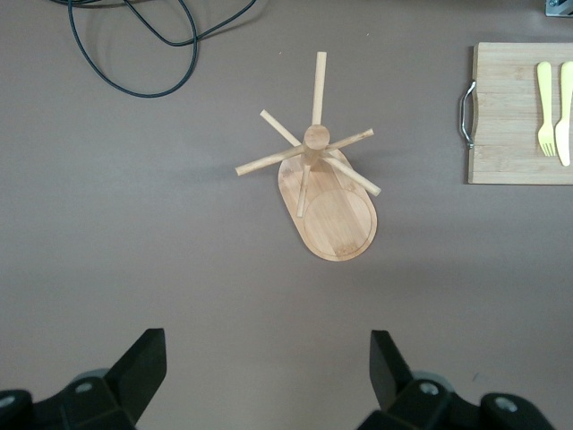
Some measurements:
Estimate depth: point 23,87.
61.3 centimetres
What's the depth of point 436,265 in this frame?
62.8 centimetres
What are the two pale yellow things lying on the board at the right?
They are a fork and a knife.
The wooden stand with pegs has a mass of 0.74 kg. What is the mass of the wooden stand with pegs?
The wooden stand has a mass of 0.74 kg.
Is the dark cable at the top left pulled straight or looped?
The cable is looped.
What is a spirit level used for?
A spirit level is used to check whether a surface is perfectly horizontal or vertical.
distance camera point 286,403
64.9 centimetres
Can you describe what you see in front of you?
I see a grey surface with a wooden stand with several pegs near the middle and a wooden board with pale yellow utensils on the right. A dark cable lies at the top left. My two black gripper fingers show at the bottom.
